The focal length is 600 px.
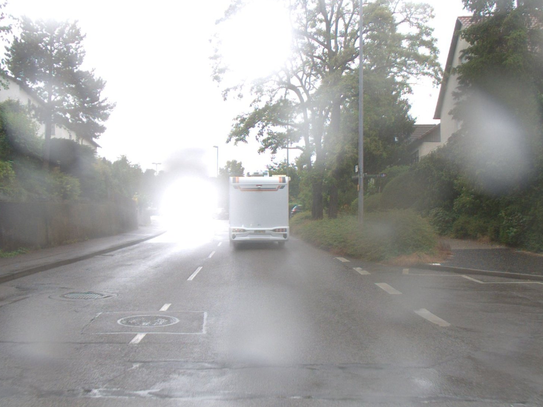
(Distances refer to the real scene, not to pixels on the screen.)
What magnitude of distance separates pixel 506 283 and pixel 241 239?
1089 cm

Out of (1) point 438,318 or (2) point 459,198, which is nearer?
(1) point 438,318

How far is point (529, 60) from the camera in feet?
66.3

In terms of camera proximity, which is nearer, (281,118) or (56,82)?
(56,82)

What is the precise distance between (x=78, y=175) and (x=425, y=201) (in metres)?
16.4

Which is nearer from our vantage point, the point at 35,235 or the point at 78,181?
the point at 35,235

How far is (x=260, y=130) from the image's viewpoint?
36.6 meters

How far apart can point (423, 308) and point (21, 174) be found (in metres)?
16.4

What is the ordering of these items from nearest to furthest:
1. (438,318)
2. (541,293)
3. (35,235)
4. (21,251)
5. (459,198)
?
(438,318)
(541,293)
(21,251)
(35,235)
(459,198)

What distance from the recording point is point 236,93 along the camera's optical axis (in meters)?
34.2

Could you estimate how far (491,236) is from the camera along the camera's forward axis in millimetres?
21506

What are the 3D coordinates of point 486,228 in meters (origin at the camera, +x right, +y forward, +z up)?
(7.93, 22.36, -0.87)

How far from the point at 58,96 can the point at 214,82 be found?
8.04 m

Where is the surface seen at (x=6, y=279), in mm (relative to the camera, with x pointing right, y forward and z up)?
(-5524, 12323, -1512)

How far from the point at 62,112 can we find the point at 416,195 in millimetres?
18144

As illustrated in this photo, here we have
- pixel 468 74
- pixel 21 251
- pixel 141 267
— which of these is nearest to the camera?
pixel 141 267

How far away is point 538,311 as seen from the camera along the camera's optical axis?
945 centimetres

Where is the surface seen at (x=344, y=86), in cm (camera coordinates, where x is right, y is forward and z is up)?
(313, 2574, 479)

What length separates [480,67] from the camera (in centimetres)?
2066

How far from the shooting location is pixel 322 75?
33830 millimetres

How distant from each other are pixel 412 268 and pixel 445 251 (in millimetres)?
2891

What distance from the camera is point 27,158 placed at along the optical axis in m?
21.5

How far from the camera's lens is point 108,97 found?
87.0 feet
